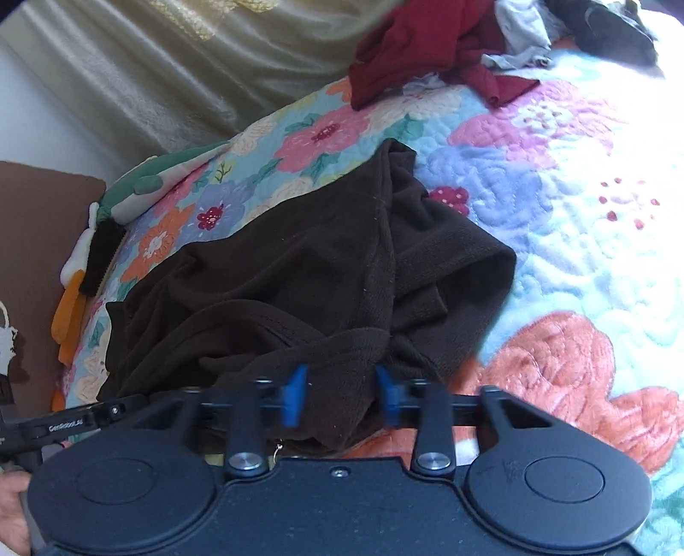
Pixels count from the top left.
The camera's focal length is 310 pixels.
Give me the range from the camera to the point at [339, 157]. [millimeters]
~347 millimeters.

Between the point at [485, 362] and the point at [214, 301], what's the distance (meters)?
~0.212 meters.

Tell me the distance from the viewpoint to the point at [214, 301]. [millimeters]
~257 millimeters.

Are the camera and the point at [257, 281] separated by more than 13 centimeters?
Yes.

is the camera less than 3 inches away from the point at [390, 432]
No.

